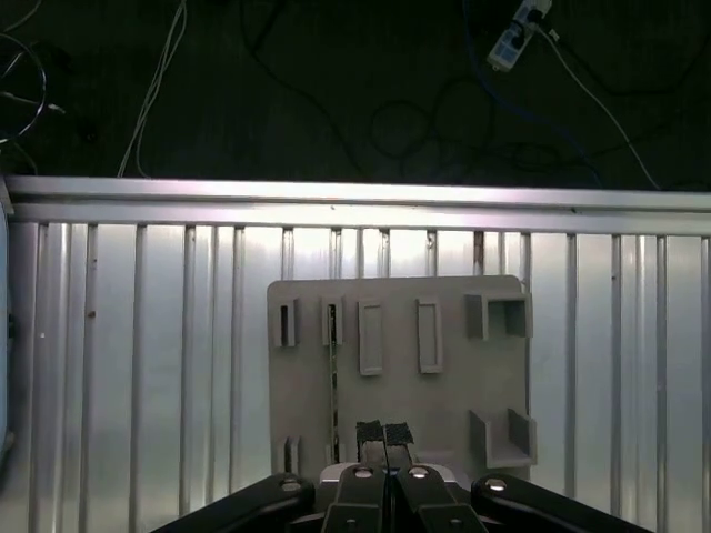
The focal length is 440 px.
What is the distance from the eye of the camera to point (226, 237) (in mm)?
360

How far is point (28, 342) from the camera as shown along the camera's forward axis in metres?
0.349

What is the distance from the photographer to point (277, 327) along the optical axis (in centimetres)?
33.1

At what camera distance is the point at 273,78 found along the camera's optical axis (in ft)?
3.931

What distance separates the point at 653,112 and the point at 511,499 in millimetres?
1487

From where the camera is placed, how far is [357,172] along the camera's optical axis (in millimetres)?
1196

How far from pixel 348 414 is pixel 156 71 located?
1200 mm

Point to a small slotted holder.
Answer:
(283, 323)

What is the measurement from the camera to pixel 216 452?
1.161 feet

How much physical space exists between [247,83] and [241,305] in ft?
3.337

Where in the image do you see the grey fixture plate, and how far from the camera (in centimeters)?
(446, 410), 35.4 centimeters

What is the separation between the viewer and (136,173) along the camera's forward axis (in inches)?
46.21

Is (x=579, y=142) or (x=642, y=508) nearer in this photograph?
(x=642, y=508)

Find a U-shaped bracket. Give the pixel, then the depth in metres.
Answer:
(506, 438), 0.350 metres

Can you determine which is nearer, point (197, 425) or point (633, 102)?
point (197, 425)

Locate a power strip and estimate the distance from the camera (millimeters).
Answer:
[508, 46], 1215 millimeters

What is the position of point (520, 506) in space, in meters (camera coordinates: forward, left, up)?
(0.100, -0.038, -0.054)

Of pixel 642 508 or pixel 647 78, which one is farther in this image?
pixel 647 78

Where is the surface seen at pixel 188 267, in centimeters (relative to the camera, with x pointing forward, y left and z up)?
(36.0, 13.7, 0.4)

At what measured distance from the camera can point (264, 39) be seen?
1.202 m

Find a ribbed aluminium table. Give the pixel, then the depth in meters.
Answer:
(143, 333), 0.354 meters

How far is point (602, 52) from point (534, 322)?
4.036 ft
